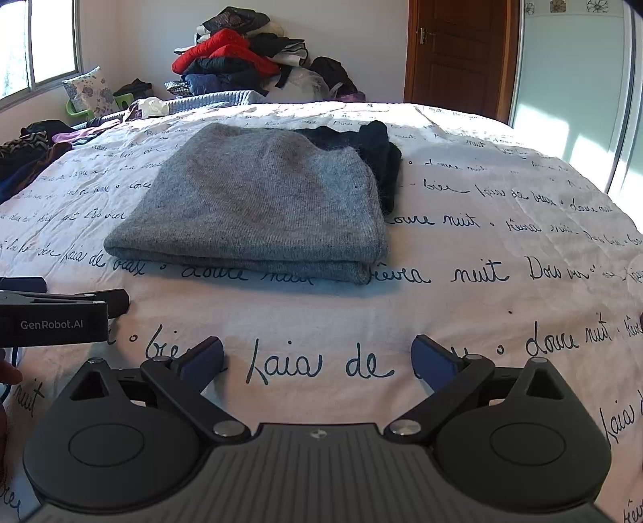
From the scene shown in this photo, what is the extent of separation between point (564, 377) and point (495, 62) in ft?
9.032

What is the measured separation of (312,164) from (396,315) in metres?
0.150

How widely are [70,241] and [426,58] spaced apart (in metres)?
2.544

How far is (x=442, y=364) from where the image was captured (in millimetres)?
97

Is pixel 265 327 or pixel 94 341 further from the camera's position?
pixel 265 327

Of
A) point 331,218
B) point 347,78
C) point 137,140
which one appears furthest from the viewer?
point 347,78

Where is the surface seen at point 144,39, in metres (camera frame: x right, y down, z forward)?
(-1.616, -2.132, 1.824)

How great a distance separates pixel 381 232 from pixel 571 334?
144 mm

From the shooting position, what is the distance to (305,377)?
5.26 inches

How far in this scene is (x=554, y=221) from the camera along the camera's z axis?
0.242m

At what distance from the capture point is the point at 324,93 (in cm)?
183.8

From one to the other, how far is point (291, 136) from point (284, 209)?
0.108m

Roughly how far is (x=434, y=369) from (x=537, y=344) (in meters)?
0.090

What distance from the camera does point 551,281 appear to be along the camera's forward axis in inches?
6.92

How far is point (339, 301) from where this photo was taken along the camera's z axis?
0.559 ft

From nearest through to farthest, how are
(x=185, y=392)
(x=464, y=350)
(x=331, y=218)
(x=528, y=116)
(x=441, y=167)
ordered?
1. (x=185, y=392)
2. (x=464, y=350)
3. (x=331, y=218)
4. (x=441, y=167)
5. (x=528, y=116)

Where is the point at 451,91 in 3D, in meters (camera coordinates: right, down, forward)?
(1.096, -1.457, 1.988)

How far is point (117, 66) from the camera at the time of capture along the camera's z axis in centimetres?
189.3

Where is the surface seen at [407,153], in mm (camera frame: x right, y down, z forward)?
(112, -144, 348)

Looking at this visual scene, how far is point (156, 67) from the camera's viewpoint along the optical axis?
2.033 metres

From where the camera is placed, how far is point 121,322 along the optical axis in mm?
159

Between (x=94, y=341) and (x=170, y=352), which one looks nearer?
(x=94, y=341)
